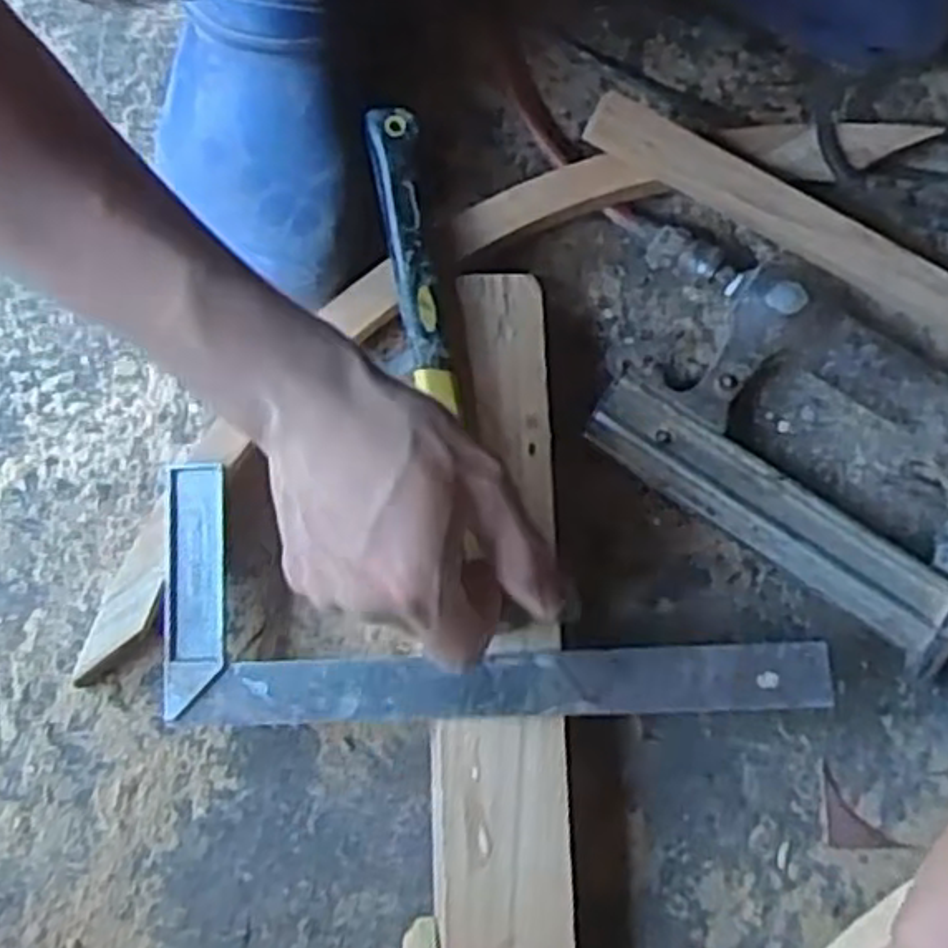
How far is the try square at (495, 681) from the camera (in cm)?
48.4
